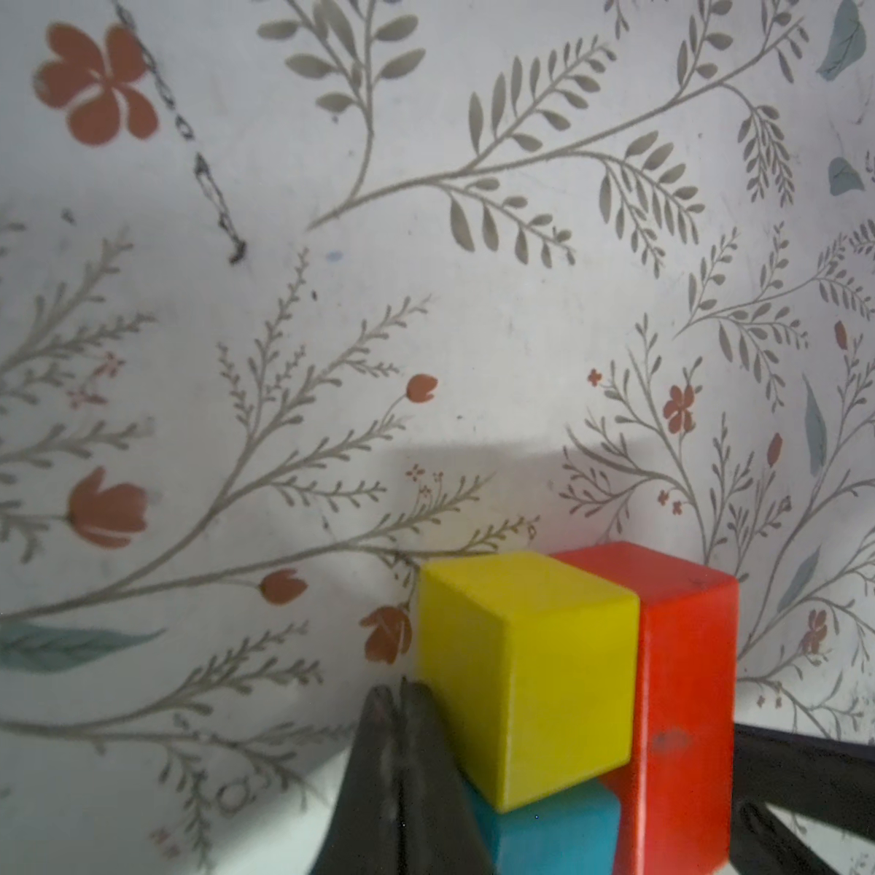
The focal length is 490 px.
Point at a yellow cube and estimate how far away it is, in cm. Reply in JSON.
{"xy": [529, 630], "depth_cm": 7.7}
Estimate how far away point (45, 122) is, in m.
0.07
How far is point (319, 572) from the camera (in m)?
0.09
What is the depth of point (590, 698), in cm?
8.3
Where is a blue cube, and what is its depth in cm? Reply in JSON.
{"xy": [558, 836], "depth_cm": 8.2}
